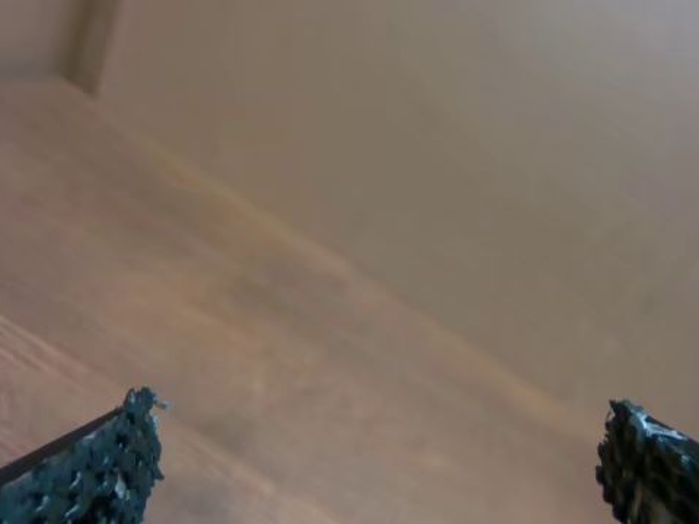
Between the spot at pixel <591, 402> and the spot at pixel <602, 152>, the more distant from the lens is the spot at pixel <591, 402>.
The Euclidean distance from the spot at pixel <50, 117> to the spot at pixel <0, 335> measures 37.2 cm.
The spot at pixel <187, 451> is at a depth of 35.1 cm.
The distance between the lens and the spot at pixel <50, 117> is 61.7 cm.
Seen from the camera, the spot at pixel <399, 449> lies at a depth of 45.2 cm.
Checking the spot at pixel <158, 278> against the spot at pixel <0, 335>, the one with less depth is the spot at pixel <0, 335>.
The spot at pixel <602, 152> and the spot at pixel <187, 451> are 55.4 cm apart.
